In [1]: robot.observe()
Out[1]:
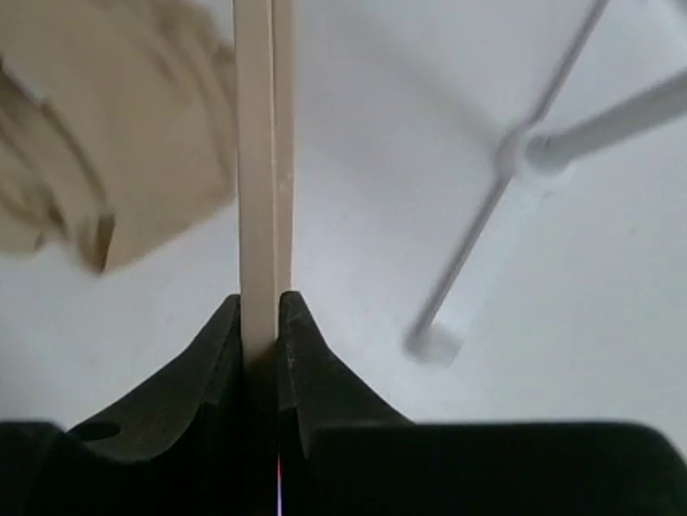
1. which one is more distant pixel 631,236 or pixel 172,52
pixel 631,236
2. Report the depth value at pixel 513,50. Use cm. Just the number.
54.8
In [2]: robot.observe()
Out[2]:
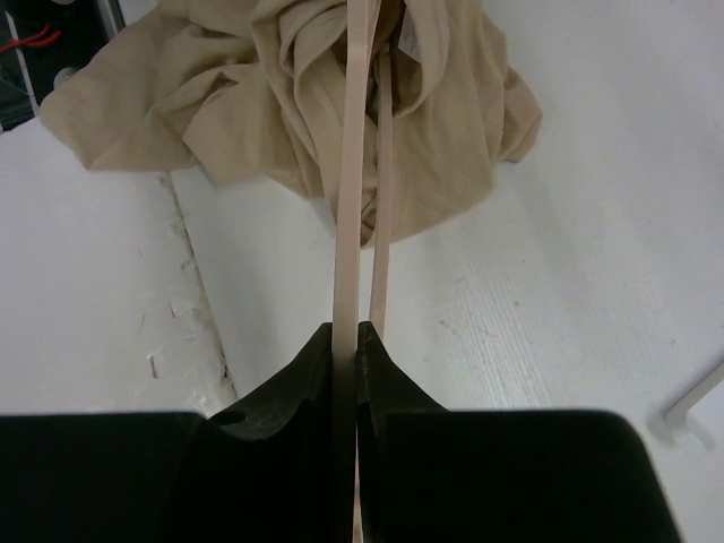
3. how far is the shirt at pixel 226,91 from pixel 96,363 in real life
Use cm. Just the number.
24.3
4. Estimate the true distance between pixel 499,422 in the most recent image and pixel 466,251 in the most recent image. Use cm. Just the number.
34.5
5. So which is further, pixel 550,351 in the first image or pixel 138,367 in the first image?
pixel 550,351 in the first image
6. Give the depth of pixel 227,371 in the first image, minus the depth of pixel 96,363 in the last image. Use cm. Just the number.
-26.2
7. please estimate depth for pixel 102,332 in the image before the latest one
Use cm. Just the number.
45.3
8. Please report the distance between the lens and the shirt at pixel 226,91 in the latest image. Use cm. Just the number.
35.3
